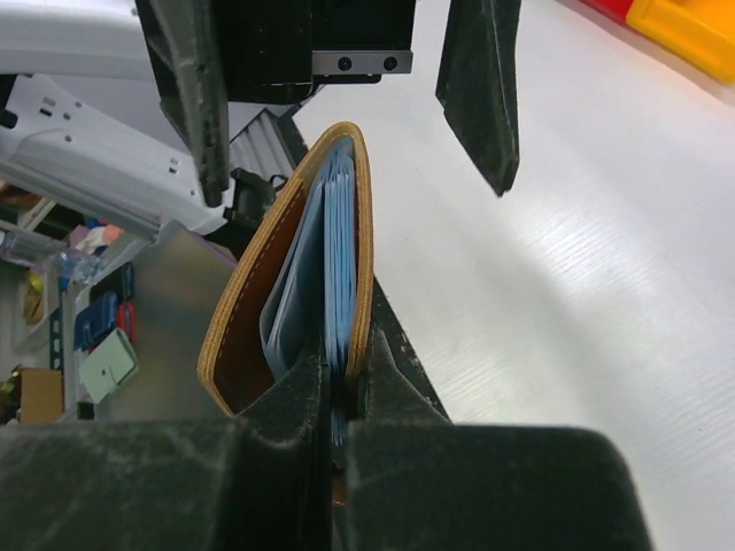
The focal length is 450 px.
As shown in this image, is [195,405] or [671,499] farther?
[195,405]

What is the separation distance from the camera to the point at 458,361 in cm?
44.4

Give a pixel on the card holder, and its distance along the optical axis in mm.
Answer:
(244, 316), 121 mm

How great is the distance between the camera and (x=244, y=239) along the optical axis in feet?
1.630

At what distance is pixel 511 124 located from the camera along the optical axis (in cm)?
14.1

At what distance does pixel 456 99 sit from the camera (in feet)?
0.564

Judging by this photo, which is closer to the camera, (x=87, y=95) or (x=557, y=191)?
(x=557, y=191)

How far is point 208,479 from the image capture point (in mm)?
32

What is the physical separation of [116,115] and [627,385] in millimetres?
735

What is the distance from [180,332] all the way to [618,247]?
23.49 inches

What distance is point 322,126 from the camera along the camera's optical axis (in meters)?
0.664

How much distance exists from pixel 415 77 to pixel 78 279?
2.465 ft

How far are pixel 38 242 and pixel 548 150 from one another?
0.860m

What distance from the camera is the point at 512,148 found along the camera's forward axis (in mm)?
141

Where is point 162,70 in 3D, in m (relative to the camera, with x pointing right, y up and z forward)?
(-0.079, 0.079, 0.170)

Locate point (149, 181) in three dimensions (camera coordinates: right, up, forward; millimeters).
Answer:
(-205, 89, 416)

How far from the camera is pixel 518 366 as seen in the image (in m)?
0.413

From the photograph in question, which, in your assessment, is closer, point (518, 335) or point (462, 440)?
point (462, 440)
